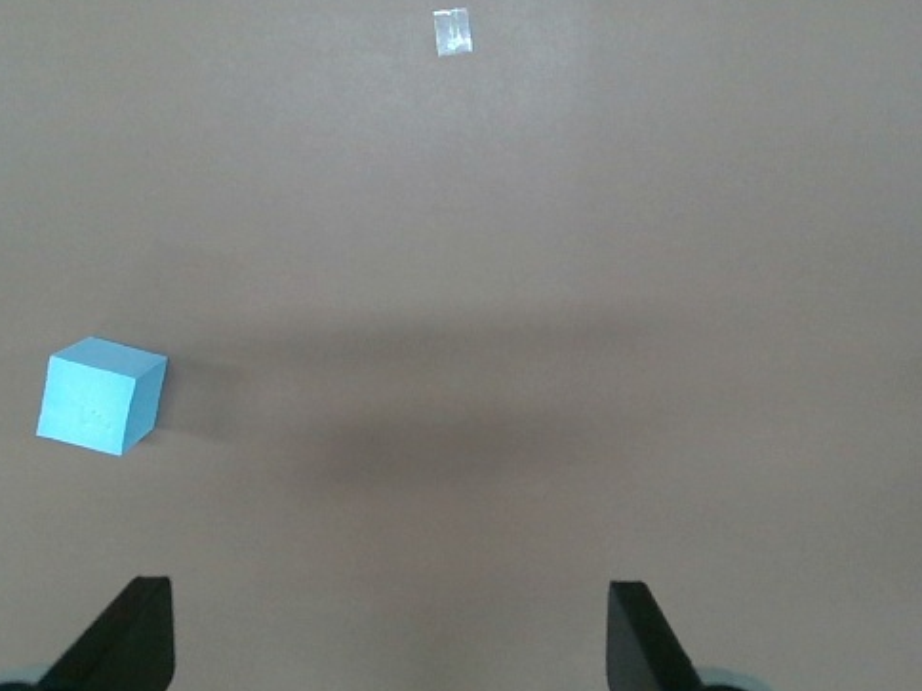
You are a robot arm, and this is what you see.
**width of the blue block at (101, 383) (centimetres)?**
8.0 cm

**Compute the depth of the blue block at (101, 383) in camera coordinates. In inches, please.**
20.0 in

